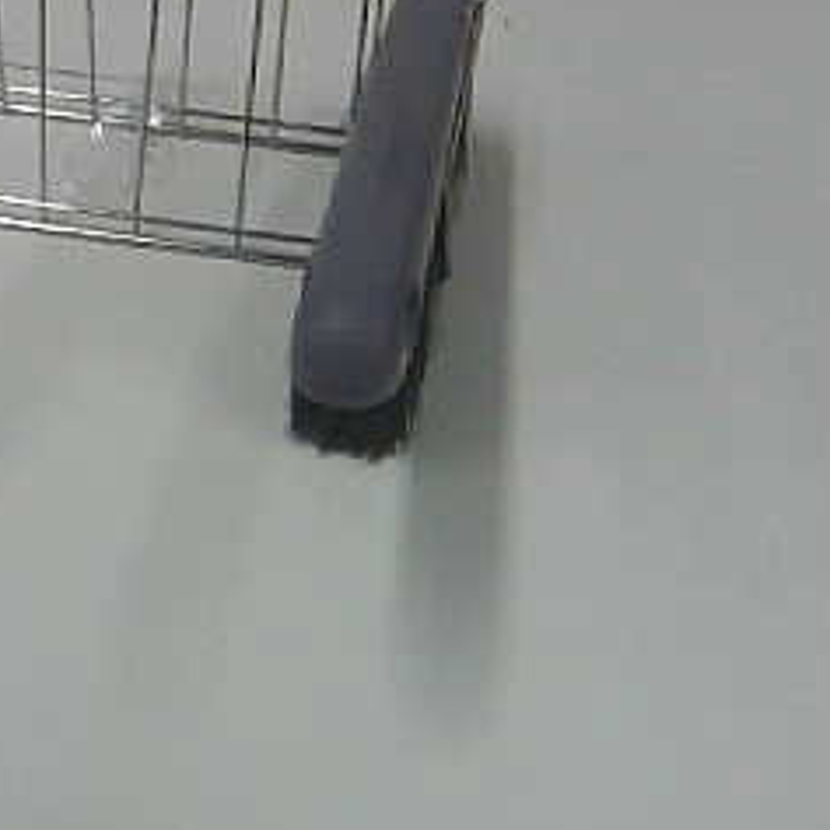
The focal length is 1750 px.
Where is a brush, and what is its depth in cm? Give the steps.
Location: (379, 187)
Endpoints: (334, 179), (447, 203)
Size in pixels = sqrt((447 - 334)^2 + (203 - 179)^2) = 116 px
True size: about 3.7 cm
Depth = focal length * true size / size in pixels = 1750 * 3.7 / 116 = 55.8 cm
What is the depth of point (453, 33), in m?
0.610
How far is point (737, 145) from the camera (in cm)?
74.0
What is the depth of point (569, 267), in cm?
66.3
